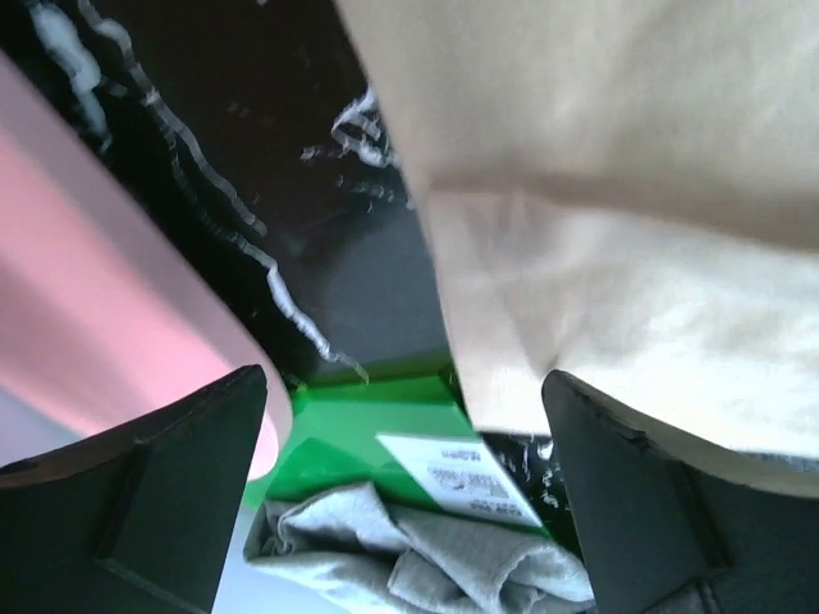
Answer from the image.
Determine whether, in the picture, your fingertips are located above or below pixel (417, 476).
Above.

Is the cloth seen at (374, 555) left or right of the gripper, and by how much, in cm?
Left: 2.1 cm.

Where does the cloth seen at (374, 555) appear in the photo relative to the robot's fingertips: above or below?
Below.

